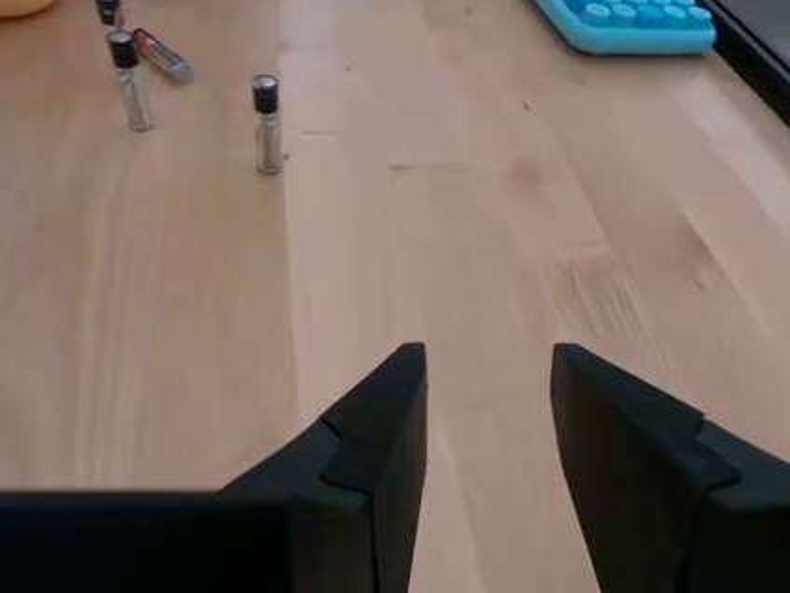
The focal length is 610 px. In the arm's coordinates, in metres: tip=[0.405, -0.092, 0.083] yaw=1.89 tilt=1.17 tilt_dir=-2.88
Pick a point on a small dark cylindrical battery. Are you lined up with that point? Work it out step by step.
Small dark cylindrical battery: at (265, 86)
Spot straight below the gripper: (430, 547)
Offset right in the image ≈ -0.073 m
Offset up in the image ≈ 0.151 m
Image right, in the arm's axes = (cos(yaw), sin(yaw)) = (cos(1.89), sin(1.89)) = (-0.314, 0.949)
Image up, in the arm's axes = (-sin(yaw), cos(yaw)) = (-0.949, -0.314)
Move = offset right × image right + offset up × image up = -0.073 × (-0.314, 0.949) + 0.151 × (-0.949, -0.314) = (-0.120, -0.117) m
Target = tip + move = (0.405, -0.092) + (-0.120, -0.117) = (0.285, -0.209) m
Distance to move = √((-0.120)² + (-0.117)²) = 0.168 m
Lined up (within 0.02 m)? 0.168 ≥ 0.02, so no
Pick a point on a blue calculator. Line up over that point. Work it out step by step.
Blue calculator: at (621, 12)
Spot straight below the gripper: (430, 547)
Offset right in the image ≈ 0.112 m
Offset up in the image ≈ 0.310 m
Image right, in the arm's axes = (cos(yaw), sin(yaw)) = (cos(1.89), sin(1.89)) = (-0.314, 0.949)
Image up, in the arm's axes = (-sin(yaw), cos(yaw)) = (-0.949, -0.314)
Move = offset right × image right + offset up × image up = 0.112 × (-0.314, 0.949) + 0.310 × (-0.949, -0.314) = (-0.329, 0.009) m
Target = tip + move = (0.405, -0.092) + (-0.329, 0.009) = (0.076, -0.083) m
Distance to move = √((-0.329)² + 0.009²) = 0.329 m
Lined up already (within 0.02 m)? 0.329 ≥ 0.02, so no
